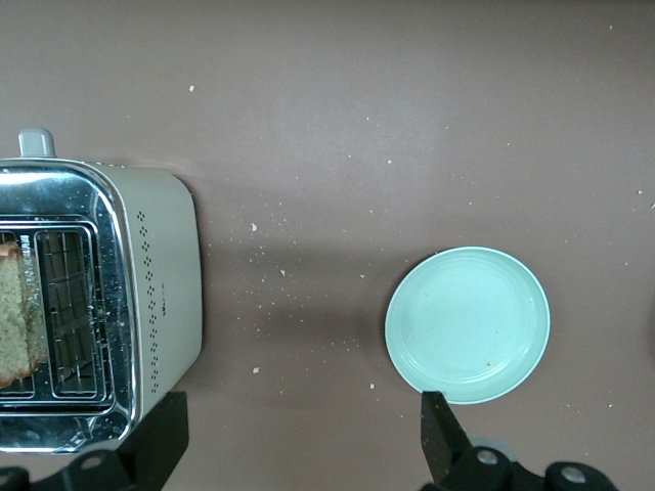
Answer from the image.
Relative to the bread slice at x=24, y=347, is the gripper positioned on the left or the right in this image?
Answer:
right
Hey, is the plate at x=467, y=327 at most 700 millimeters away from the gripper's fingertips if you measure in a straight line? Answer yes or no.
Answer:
Yes
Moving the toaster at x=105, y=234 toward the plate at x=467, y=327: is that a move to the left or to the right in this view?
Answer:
right
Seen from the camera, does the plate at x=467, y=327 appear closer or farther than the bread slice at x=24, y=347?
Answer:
farther
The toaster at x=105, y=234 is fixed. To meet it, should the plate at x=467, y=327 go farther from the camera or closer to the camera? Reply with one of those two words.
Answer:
closer
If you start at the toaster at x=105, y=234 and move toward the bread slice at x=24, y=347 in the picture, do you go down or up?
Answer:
down
